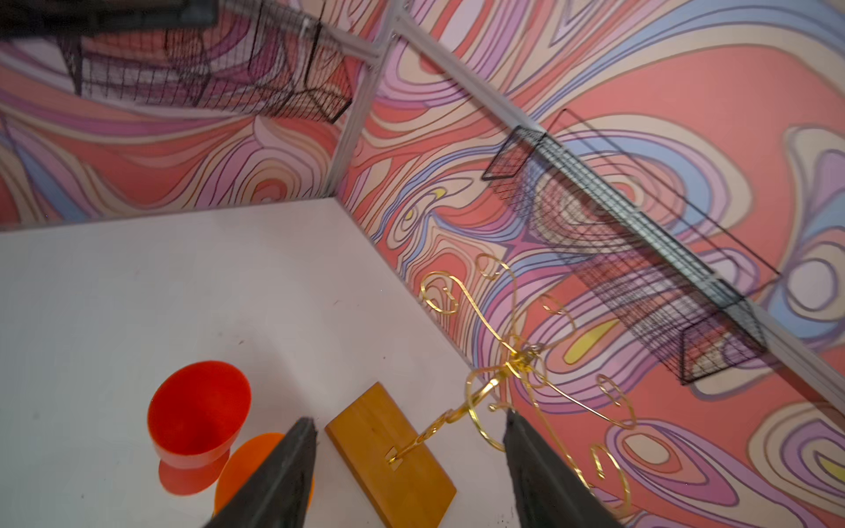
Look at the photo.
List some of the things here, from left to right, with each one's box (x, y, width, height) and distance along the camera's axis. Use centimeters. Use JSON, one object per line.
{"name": "black wire basket", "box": [58, 0, 295, 123], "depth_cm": 56.4}
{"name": "wooden board", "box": [325, 383, 131, 145], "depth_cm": 47.2}
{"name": "black wire basket", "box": [482, 128, 285, 256], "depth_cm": 49.2}

